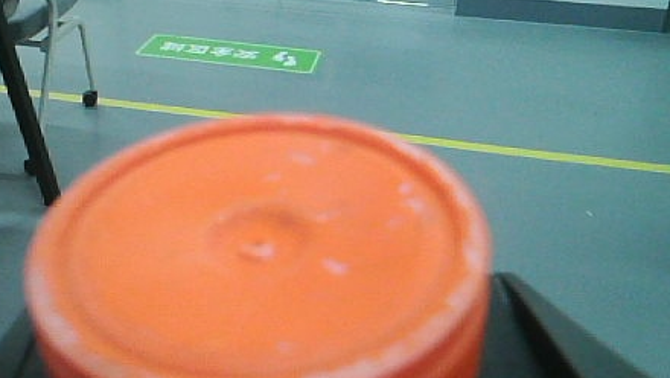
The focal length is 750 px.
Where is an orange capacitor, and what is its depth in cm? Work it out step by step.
Location: (256, 240)
Edges: (31, 313), (486, 313)
Span in the image = 486 - 31 = 455 px
Physical span ≈ 4.4 cm
Depth = focal length * physical span / span in the image = 750 * 4.4 / 455 = 7.3 cm
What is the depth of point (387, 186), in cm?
8.3
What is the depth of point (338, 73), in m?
3.069
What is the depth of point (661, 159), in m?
2.446
